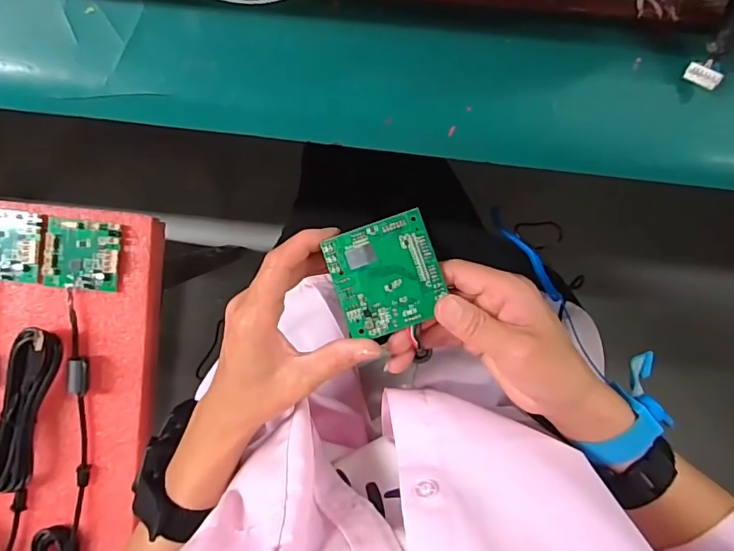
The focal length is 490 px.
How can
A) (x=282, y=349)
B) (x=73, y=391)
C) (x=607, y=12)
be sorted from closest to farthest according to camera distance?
1. (x=607, y=12)
2. (x=282, y=349)
3. (x=73, y=391)

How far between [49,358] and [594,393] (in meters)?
0.42

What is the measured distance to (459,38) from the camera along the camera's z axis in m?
0.23

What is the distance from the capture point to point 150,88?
22.7 cm

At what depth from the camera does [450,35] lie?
0.745 feet

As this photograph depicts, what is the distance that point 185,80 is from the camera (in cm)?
22.8

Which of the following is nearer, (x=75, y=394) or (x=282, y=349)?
(x=282, y=349)

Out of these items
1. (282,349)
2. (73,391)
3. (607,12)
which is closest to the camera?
(607,12)

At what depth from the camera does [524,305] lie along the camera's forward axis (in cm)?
25.4

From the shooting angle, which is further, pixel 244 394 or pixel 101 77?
pixel 244 394

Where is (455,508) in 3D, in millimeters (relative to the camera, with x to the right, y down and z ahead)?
(45, 117, 245)

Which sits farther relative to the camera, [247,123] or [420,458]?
[420,458]

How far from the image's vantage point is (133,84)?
0.742ft

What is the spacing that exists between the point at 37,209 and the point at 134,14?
0.28m

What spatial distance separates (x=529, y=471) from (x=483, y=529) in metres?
0.04

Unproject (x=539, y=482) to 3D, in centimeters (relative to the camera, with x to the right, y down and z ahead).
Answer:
(8.9, 10.7, 25.0)

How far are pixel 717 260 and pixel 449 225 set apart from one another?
1073mm

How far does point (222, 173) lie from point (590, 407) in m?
0.85

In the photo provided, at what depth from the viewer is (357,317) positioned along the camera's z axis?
0.27m

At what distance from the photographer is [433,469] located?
0.882 ft

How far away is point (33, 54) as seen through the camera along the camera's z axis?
0.729 feet

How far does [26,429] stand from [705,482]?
0.51m

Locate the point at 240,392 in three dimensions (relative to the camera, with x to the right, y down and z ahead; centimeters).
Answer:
(-7.0, 6.5, 27.7)
